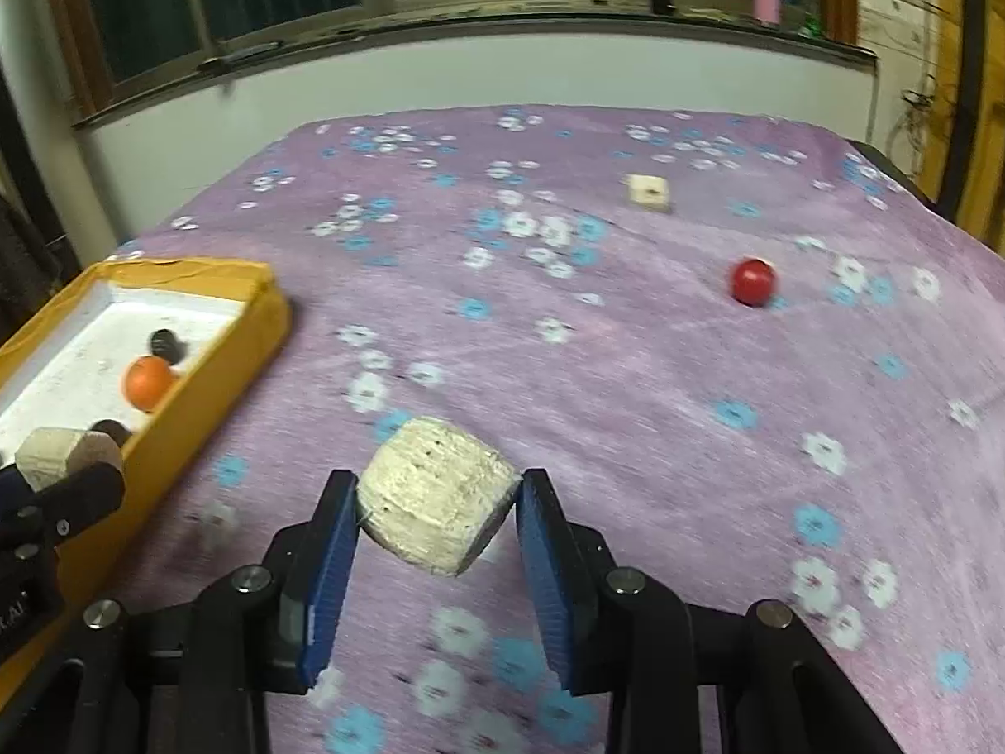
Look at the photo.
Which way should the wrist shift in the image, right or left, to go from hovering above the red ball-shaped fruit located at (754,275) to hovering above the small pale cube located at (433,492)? left
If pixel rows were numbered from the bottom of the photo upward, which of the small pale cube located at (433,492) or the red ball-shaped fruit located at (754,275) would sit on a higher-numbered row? the red ball-shaped fruit
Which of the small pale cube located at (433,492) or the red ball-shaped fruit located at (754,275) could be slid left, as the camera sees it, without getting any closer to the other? the small pale cube
